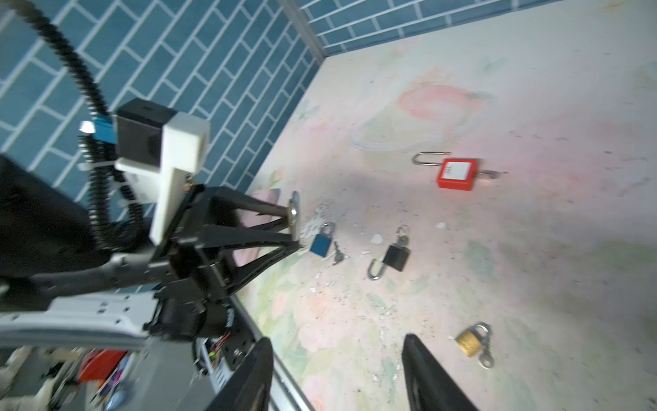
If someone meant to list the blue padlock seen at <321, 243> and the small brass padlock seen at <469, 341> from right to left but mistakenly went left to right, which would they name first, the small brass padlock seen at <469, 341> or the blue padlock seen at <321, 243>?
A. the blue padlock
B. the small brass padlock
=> A.
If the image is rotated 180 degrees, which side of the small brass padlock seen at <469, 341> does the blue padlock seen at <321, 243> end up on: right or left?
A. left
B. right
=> B.
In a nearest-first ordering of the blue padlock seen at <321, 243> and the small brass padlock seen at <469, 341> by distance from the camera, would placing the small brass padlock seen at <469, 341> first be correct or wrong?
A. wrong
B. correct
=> B.
